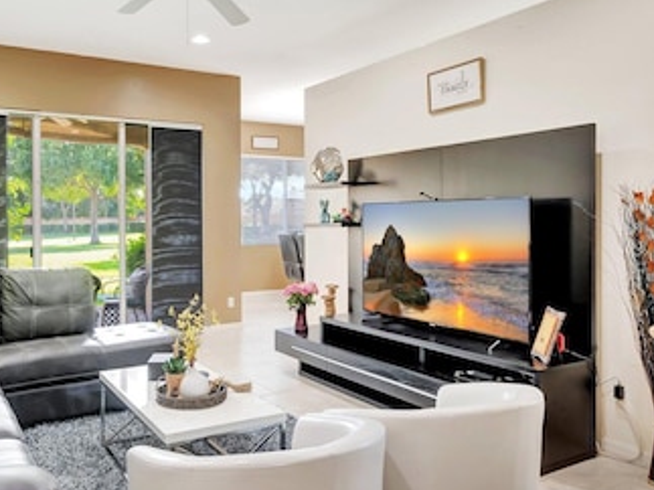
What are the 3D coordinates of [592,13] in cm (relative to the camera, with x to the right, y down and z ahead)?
(152, -136, 348)

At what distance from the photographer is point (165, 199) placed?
6.09 metres

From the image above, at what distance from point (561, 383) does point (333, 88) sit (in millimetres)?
3379

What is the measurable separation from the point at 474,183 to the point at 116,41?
335 centimetres

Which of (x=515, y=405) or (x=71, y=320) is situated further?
(x=71, y=320)

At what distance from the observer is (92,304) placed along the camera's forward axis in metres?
4.13

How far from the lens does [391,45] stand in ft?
17.3

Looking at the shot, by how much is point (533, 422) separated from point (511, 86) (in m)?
2.63

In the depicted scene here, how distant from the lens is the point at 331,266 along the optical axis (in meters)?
5.58

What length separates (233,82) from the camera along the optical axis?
6416mm

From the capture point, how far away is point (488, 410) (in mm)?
1831

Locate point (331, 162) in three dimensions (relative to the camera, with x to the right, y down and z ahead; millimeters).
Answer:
(13, -748, 5183)

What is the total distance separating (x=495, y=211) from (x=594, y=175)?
57 centimetres

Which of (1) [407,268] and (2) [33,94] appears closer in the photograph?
(1) [407,268]

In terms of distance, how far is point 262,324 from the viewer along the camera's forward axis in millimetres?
6900

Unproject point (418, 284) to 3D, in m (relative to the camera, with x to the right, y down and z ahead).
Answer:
(0.63, 0.27, 4.22)

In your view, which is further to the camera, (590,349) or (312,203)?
(312,203)

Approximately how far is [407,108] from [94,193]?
3252 millimetres

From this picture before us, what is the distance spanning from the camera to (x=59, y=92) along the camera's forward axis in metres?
5.30

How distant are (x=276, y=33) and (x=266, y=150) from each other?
4706mm

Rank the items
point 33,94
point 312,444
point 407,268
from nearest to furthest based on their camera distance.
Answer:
point 312,444, point 407,268, point 33,94

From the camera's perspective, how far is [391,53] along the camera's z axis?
555 centimetres

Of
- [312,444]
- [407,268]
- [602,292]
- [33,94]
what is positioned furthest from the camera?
[33,94]
